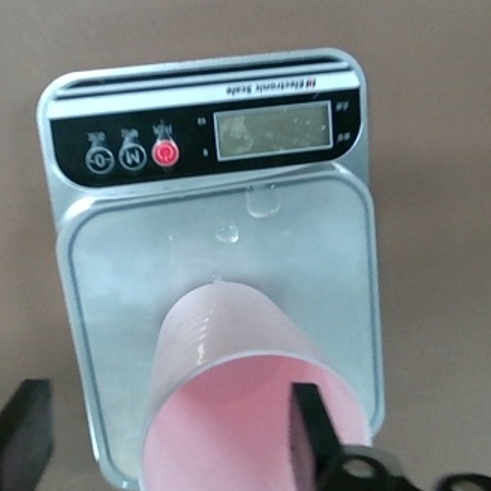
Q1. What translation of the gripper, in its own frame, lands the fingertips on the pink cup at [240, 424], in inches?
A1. Right by 0.9 in, down by 1.4 in and forward by 2.4 in

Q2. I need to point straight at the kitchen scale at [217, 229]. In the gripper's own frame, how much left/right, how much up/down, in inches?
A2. Right by 0.6 in and up by 1.4 in

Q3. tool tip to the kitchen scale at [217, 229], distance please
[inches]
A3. 4.0 in

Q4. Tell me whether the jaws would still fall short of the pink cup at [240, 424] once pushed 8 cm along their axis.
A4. No

